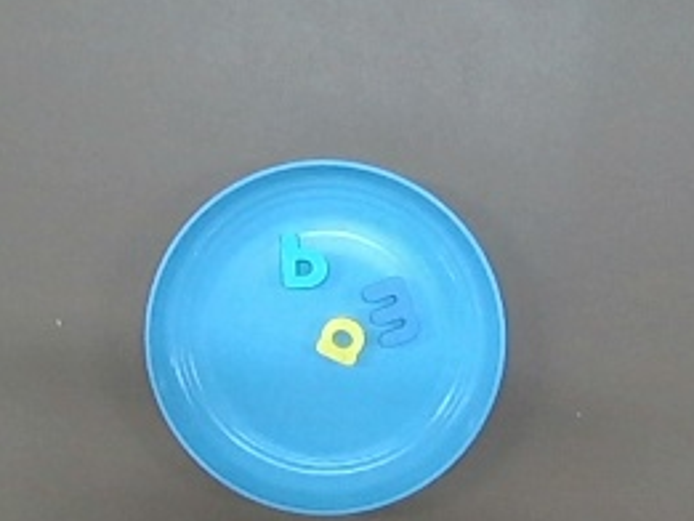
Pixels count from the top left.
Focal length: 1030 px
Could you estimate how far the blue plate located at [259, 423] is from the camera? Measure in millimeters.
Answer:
about 583 millimeters
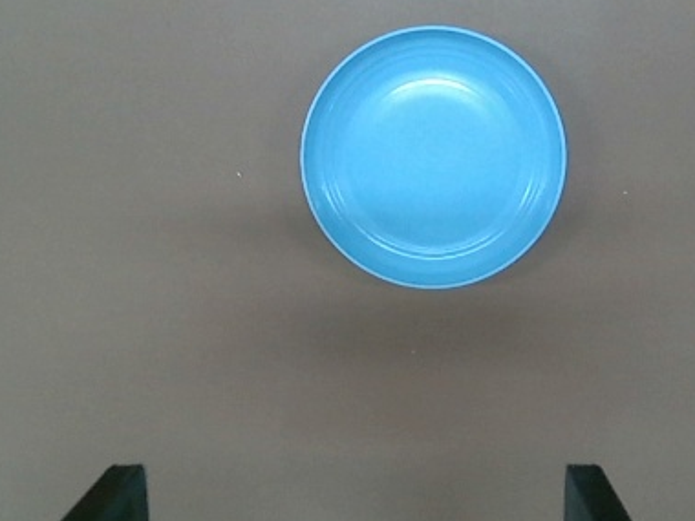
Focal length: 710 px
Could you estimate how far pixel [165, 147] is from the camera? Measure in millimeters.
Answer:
about 564 millimeters
